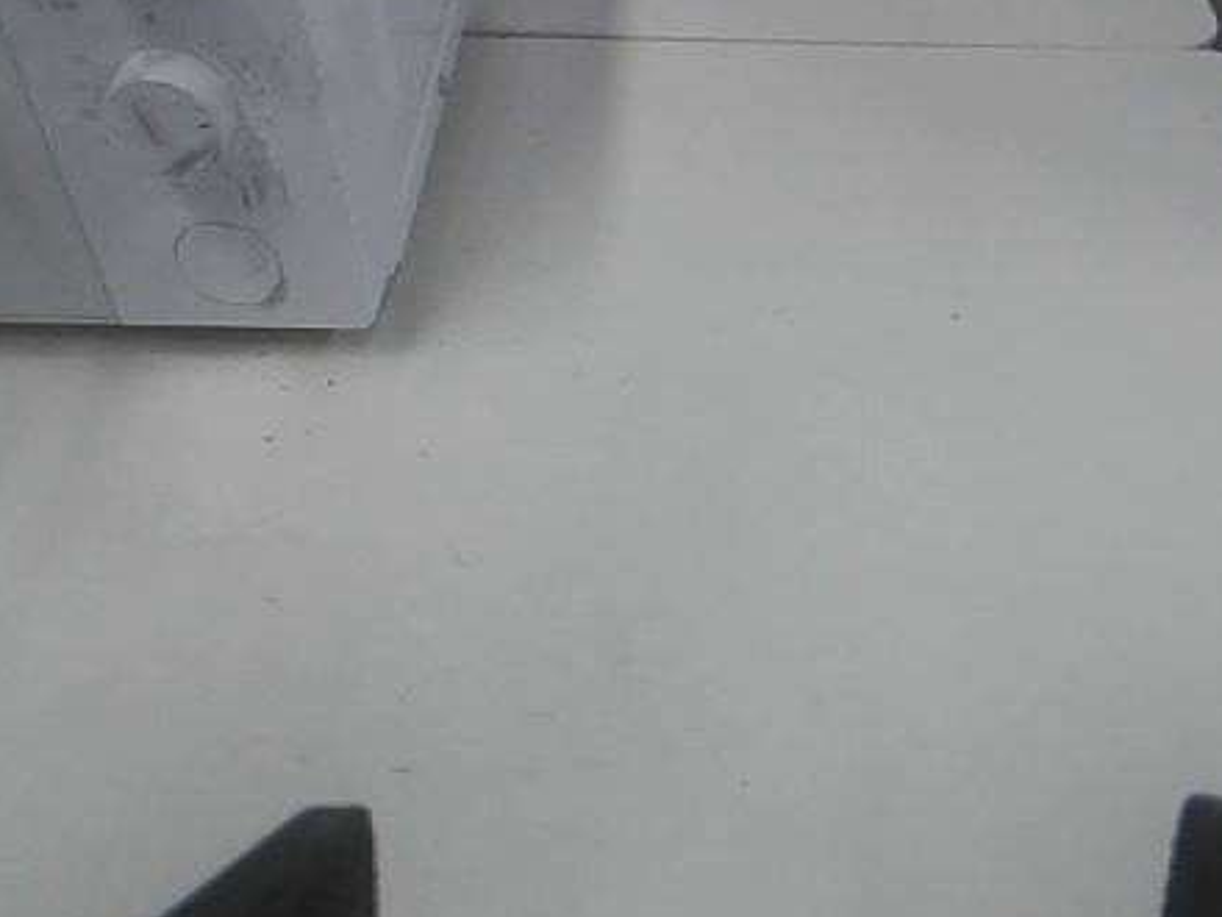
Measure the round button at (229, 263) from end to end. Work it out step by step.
Physical size ≈ 3.4 cm
Edges: (179, 263), (279, 263)
Apparent size = 279 - 179 = 100 px
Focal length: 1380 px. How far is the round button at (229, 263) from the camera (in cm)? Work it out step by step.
Depth = focal length * physical size / apparent size = 1380 * 3.4 / 100 = 46.9 cm
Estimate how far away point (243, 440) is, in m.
0.496
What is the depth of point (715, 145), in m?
0.630
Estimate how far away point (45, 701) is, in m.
0.418
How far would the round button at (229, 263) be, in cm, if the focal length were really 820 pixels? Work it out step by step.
Depth = focal length * physical size / apparent size = 820 * 3.4 / 100 = 27.9 cm
